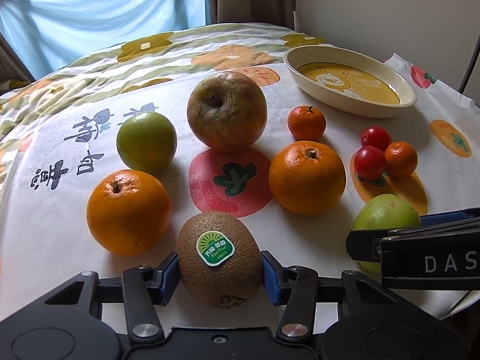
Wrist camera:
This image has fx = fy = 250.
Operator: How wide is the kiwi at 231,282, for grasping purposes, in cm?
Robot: Close to 4.4 cm.
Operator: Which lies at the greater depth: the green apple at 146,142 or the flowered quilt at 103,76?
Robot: It's the flowered quilt.
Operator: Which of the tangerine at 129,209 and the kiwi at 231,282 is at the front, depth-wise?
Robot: The kiwi, it seems.
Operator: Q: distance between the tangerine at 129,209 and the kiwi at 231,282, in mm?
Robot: Around 76 mm, point to point.
